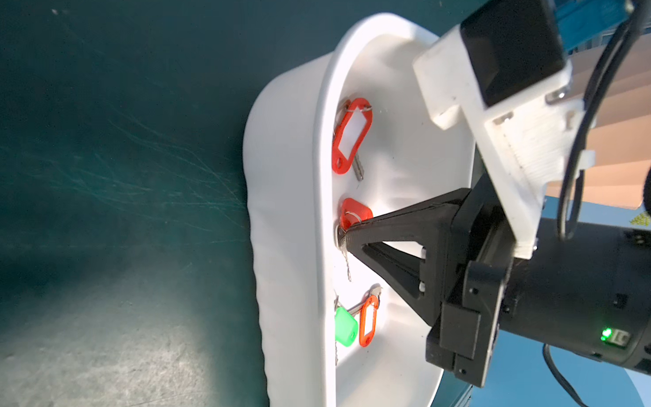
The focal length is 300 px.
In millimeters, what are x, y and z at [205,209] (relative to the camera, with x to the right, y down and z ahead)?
(-56, 4, 140)

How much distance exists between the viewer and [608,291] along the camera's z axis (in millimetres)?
111

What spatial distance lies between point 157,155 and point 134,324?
6.7 centimetres

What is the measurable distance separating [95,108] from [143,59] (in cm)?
2.5

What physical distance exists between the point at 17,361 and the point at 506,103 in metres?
0.19

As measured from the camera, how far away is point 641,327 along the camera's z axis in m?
0.10

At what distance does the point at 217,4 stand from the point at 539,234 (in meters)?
0.17

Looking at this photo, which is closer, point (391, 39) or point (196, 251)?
point (391, 39)

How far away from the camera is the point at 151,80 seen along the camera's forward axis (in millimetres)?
120

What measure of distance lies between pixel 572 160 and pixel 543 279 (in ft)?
0.16

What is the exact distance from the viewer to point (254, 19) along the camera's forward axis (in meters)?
0.15

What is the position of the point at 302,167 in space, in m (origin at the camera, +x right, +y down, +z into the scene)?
(-0.008, -0.011, 0.109)

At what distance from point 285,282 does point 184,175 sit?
0.06 metres

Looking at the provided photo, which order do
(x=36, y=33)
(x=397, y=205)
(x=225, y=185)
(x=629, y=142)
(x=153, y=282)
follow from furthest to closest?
(x=629, y=142)
(x=397, y=205)
(x=225, y=185)
(x=153, y=282)
(x=36, y=33)

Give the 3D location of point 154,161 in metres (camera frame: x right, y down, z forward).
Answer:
(-0.069, -0.015, 0.123)

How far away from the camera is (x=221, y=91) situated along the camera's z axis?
0.14 metres

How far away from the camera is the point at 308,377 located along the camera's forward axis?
12.3 centimetres

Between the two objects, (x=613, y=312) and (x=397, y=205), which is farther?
(x=397, y=205)

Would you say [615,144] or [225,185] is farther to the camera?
[615,144]

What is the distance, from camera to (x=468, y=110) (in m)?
0.11

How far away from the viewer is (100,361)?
0.11 m

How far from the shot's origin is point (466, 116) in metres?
0.11

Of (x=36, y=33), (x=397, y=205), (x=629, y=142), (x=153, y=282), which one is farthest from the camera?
(x=629, y=142)
